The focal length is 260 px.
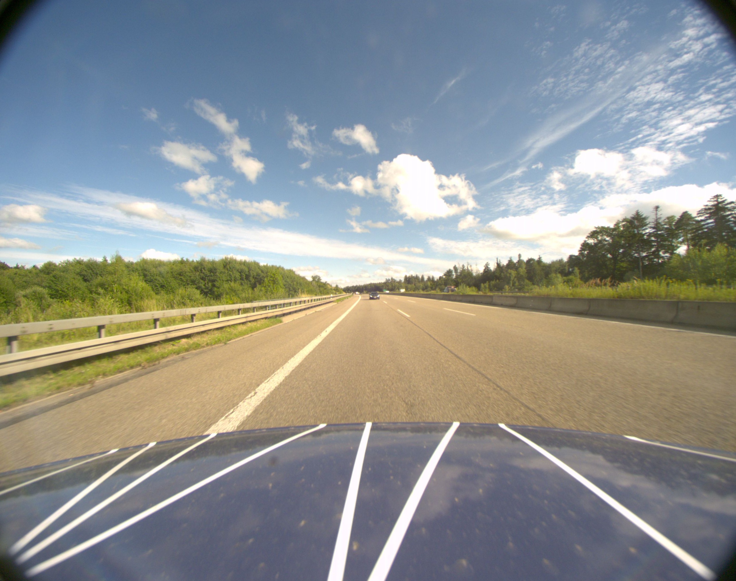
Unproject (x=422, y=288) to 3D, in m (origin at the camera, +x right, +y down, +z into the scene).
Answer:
(11.98, -1.21, 58.55)

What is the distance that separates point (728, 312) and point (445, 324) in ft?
27.4

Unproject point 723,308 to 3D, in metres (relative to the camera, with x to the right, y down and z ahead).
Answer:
(10.75, 0.47, 7.84)

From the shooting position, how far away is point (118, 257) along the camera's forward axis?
123 ft

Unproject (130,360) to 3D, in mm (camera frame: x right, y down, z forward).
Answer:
(-5639, 1579, 6108)

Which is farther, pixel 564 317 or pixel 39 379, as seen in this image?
pixel 564 317

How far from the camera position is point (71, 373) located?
16.2ft

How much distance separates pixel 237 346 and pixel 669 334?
13.5m

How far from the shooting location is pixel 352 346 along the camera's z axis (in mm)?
7805

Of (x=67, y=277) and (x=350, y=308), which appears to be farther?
(x=67, y=277)

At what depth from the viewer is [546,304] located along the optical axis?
619 inches

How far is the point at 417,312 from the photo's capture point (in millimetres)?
17983

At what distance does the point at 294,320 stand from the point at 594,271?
9632 centimetres

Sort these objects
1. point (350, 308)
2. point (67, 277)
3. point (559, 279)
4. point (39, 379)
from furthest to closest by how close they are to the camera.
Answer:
point (67, 277)
point (559, 279)
point (350, 308)
point (39, 379)

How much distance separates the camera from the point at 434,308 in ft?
68.7

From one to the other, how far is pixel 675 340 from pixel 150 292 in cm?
5008

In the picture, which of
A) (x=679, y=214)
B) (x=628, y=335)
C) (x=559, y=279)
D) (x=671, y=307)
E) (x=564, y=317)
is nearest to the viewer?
(x=628, y=335)

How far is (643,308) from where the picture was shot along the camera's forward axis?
1014cm

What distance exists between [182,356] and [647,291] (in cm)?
1666

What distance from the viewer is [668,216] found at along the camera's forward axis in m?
70.3

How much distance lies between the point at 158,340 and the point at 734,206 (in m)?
94.4

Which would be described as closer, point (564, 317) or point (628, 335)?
point (628, 335)

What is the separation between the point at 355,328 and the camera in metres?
11.4
